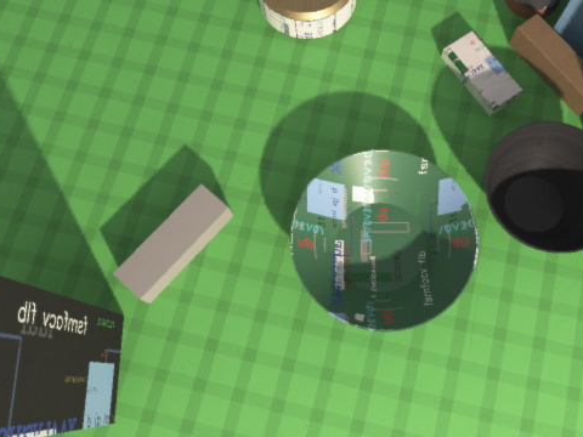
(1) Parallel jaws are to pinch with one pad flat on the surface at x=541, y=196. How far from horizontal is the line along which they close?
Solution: 90°.
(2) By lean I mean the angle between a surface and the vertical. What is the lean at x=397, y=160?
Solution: 44°.
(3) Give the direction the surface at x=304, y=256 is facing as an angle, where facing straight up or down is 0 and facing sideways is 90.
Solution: 46°.
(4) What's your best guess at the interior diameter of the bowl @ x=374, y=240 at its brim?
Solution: 0.133 metres.
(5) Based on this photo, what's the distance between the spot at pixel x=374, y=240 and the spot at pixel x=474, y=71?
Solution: 0.164 metres.
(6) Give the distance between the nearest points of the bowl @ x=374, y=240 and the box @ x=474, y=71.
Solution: 0.080 metres.
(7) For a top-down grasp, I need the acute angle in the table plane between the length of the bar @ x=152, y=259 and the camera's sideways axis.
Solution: 48°.
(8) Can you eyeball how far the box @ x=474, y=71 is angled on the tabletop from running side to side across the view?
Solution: 57°.
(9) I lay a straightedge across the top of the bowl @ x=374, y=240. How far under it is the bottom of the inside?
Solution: 0.032 metres.
